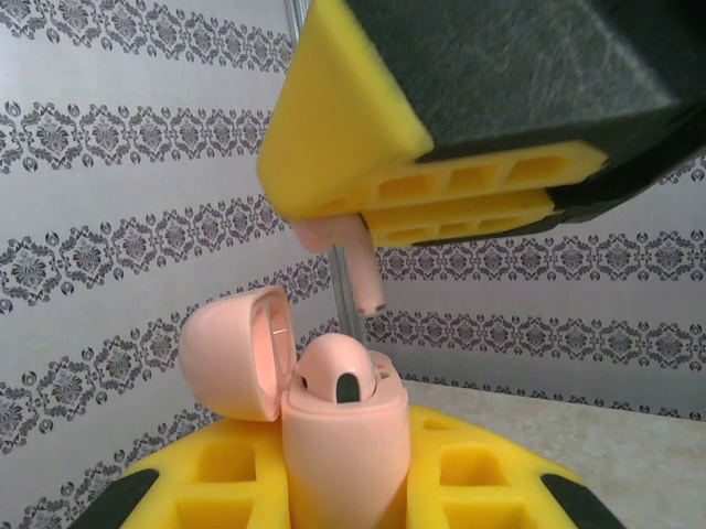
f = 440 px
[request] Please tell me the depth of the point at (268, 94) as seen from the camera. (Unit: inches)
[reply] It's 29.0 inches away.
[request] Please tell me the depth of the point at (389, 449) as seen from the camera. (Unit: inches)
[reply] It's 2.5 inches away.
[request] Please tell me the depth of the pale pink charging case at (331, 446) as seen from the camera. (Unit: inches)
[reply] It's 2.4 inches away.
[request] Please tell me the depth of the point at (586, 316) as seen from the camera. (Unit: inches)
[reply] It's 26.0 inches away.
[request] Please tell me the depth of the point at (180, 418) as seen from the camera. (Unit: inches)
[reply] It's 23.1 inches away.
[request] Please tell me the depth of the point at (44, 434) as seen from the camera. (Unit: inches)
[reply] It's 17.8 inches away.
